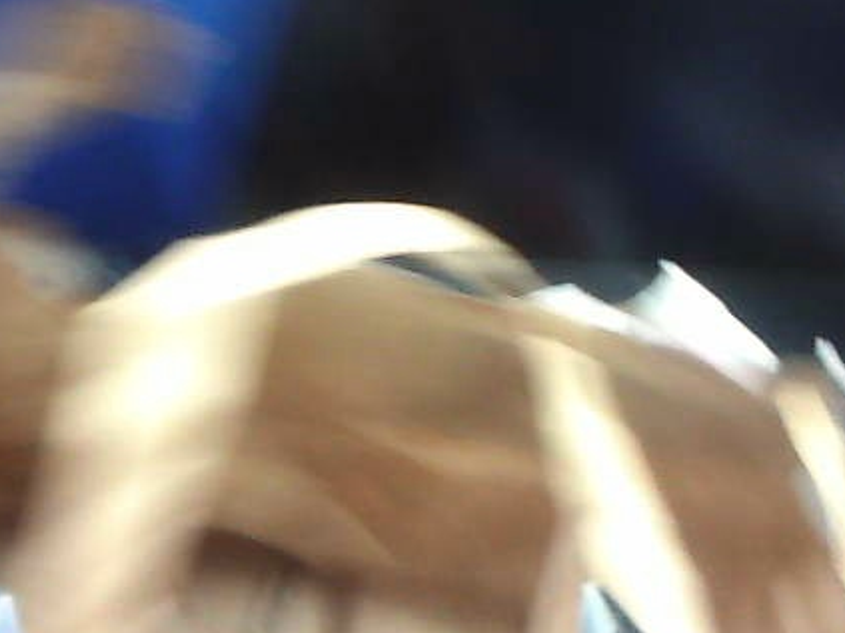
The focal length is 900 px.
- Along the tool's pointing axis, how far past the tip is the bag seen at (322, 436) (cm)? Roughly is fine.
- 18 centimeters
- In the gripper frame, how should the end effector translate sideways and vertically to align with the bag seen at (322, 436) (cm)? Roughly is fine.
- 1 centimeter to the left and 14 centimeters down
